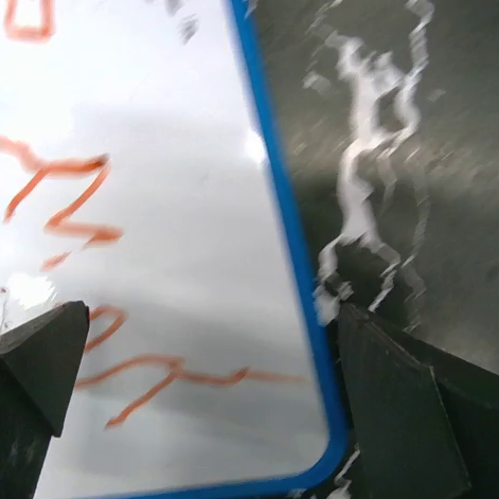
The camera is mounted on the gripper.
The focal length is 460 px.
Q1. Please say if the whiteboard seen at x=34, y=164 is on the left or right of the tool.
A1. Left.

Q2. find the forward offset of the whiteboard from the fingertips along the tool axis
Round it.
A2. ~5 centimetres.

